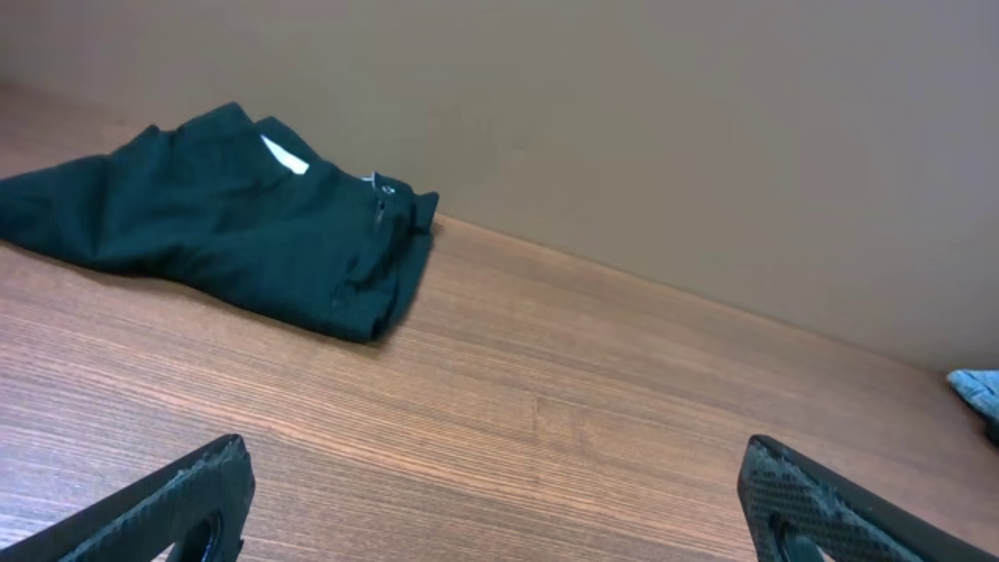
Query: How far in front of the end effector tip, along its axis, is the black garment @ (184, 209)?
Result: approximately 12.8 in
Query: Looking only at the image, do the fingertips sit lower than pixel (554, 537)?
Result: no
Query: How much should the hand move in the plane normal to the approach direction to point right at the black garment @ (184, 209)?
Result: left 10.2 in / down 2.2 in
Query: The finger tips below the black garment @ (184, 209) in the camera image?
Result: yes
